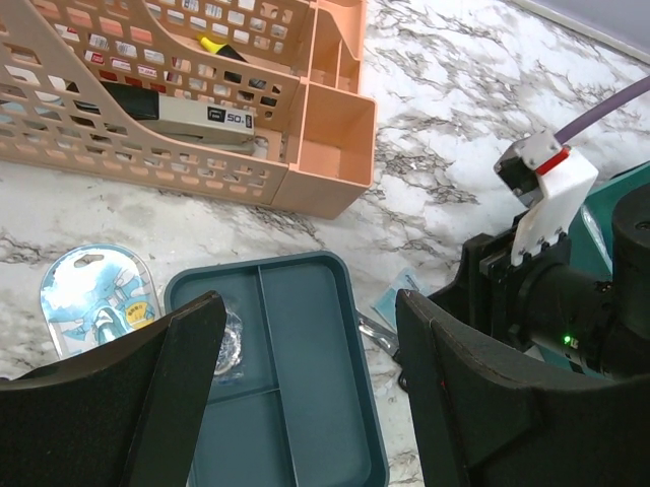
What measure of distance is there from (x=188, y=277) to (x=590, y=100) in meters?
0.606

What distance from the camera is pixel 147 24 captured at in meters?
0.281

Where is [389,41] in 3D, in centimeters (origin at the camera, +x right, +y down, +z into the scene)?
(7.4, -25.4, 48.3)

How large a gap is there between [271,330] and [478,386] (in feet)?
0.974

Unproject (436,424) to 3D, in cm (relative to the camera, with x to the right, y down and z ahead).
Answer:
(2.7, 4.4, 9.9)

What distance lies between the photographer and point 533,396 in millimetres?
53

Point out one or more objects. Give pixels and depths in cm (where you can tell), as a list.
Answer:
- blue blister card [96, 294]: 31.9 cm
- orange mesh file rack [183, 91]
- small clear packet [230, 340]
- flat teal divided tray [304, 375]: 35.4 cm

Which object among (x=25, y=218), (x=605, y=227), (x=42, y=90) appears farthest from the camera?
(x=605, y=227)

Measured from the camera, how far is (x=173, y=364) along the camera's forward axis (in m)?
0.099

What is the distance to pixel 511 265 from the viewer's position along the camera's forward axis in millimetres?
255

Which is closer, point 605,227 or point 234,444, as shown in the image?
point 234,444

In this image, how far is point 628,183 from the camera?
41.5cm

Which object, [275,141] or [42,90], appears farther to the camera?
[275,141]

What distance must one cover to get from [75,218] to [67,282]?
0.178 feet

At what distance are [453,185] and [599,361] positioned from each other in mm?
274

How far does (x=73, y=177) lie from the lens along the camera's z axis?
0.337 m

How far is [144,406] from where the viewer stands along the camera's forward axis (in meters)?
0.084

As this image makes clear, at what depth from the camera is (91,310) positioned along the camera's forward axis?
31.5 cm
